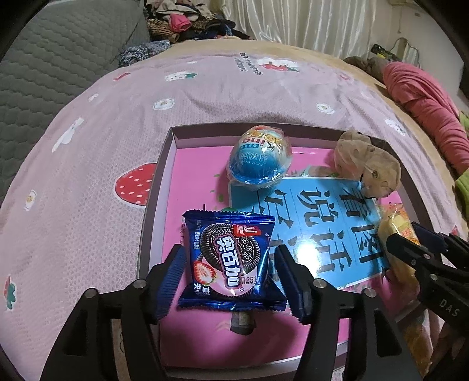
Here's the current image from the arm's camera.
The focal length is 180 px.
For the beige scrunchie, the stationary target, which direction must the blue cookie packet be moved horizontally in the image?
Right
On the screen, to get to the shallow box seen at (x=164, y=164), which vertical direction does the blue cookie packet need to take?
Up
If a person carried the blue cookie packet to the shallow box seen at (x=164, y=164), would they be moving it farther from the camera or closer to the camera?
Farther
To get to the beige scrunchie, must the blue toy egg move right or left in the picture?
Right
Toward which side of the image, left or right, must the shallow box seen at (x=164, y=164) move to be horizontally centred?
Right
